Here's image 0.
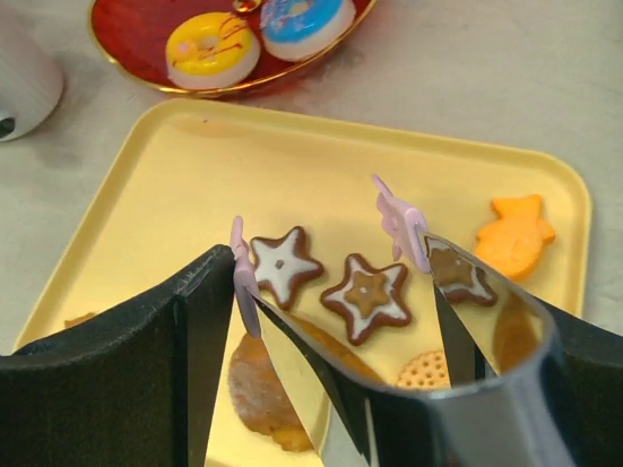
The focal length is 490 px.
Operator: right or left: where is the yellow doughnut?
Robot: left
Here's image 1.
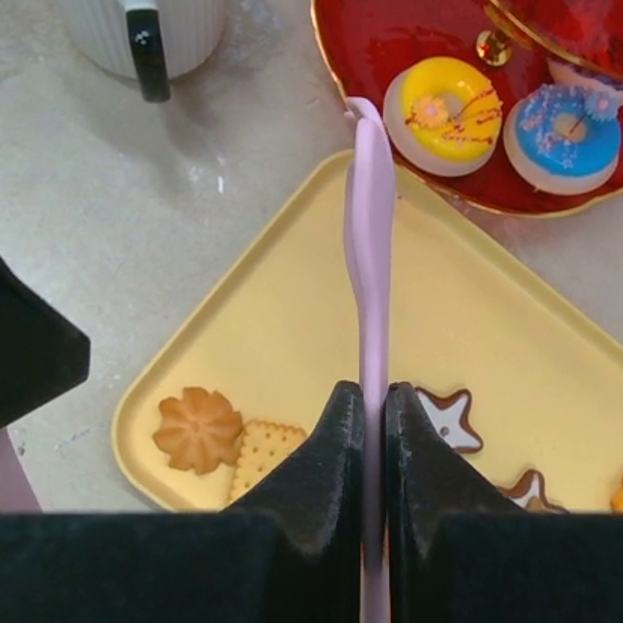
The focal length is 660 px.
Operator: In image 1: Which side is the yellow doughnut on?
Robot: right
